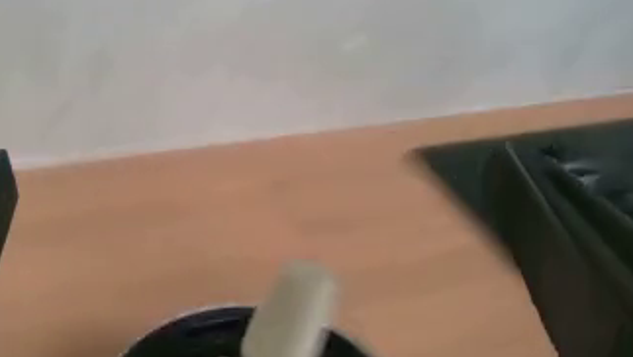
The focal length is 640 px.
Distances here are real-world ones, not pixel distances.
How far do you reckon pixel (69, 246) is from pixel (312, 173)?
I'd say 30.4 centimeters.

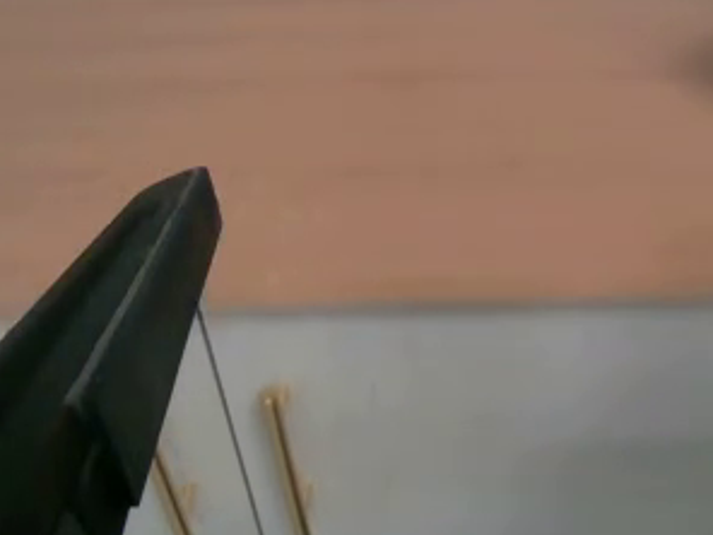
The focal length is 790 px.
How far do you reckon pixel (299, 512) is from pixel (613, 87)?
I'd say 36.8 centimeters.

